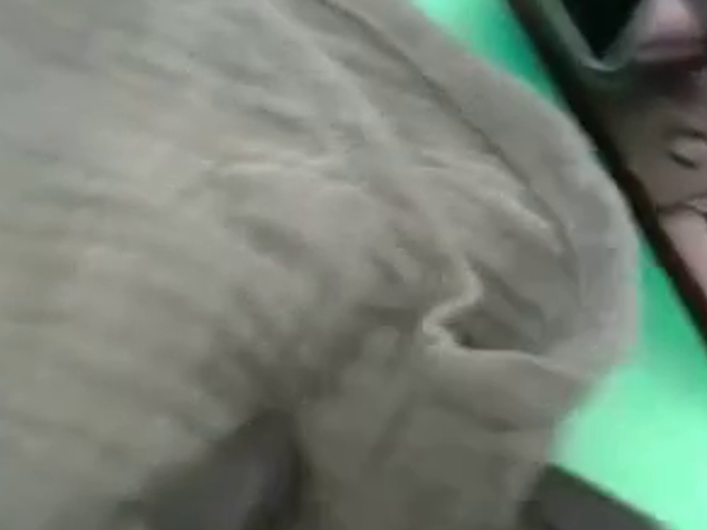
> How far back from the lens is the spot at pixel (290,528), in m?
0.096 metres
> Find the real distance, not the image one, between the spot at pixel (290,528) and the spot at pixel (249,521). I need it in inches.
0.8 inches
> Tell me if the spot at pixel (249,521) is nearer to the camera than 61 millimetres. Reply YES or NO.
NO
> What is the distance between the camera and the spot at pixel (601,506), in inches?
3.1 inches
